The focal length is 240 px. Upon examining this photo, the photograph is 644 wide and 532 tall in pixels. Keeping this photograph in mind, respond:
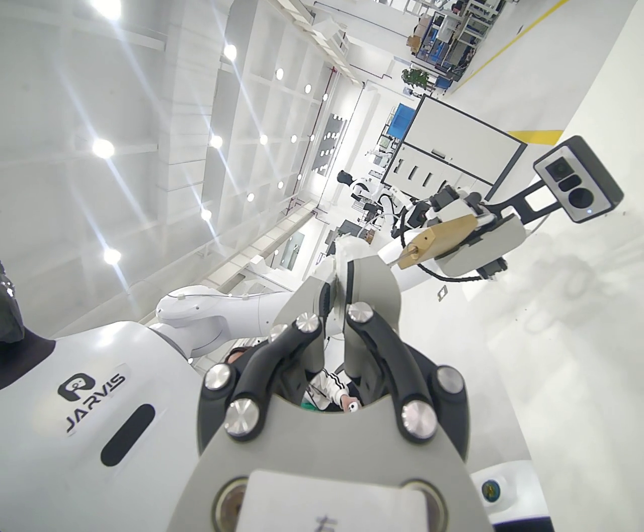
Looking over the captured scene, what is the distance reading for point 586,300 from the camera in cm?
25.4

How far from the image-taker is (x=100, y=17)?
2.035 metres

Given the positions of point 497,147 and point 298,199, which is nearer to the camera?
point 497,147

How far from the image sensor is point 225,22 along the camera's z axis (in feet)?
10.344

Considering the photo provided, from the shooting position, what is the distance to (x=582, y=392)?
21.7 centimetres

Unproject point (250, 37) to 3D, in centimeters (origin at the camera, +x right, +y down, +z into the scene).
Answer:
(-121.6, -340.3, 353.4)

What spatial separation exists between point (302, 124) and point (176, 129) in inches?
127.37

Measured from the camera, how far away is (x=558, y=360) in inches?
10.15

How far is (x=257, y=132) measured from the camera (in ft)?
15.025

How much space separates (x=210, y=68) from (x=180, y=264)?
3.175 metres

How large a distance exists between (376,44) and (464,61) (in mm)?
1697

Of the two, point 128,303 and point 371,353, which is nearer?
point 371,353

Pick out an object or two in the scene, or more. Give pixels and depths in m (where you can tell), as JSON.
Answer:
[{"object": "lock", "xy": [446, 238], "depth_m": 0.147}, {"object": "short silver key", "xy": [402, 256]}]

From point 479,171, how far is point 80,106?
152.52 inches

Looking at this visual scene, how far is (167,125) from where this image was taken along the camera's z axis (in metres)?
3.147

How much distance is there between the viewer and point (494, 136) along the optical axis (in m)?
1.551

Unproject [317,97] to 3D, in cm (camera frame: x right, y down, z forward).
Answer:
(-27.1, -393.2, 587.9)

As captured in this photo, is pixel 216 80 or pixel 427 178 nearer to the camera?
pixel 427 178
